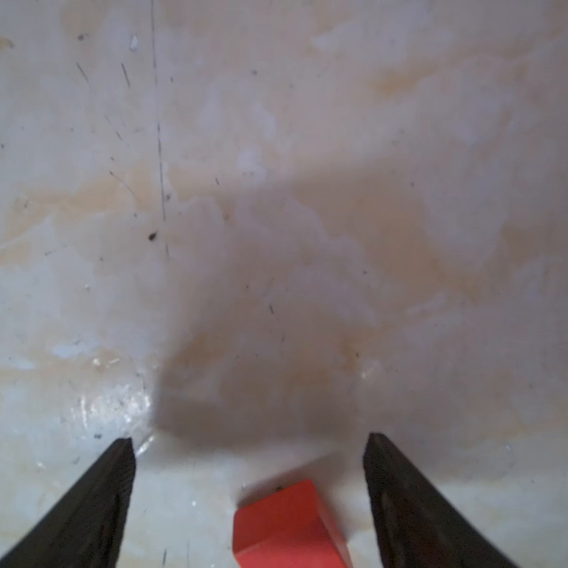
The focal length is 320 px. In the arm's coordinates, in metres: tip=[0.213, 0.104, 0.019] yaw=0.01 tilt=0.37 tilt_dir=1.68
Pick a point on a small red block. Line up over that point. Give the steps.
Small red block: pixel (288, 526)
Spot straight below the gripper: (247, 433)
Gap right in the picture ≈ 0.014 m
Gap up in the picture ≈ -0.023 m
Picture right, in the arm's axes = (cos(yaw), sin(yaw)) = (cos(0.01), sin(0.01)) = (1.000, 0.010)
Picture up, in the arm's axes = (-sin(yaw), cos(yaw)) = (-0.010, 1.000)
Move = gap right × picture right + gap up × picture up = 0.014 × (1.000, 0.010) + (-0.023) × (-0.010, 1.000) = (0.014, -0.023) m
Goal = tip + move = (0.213, 0.104) + (0.014, -0.023) = (0.227, 0.081) m
Distance to move = √(0.014² + (-0.023)²) = 0.027 m
Lined up to begin with (within 0.02 m)? 0.027 ≥ 0.02, so no
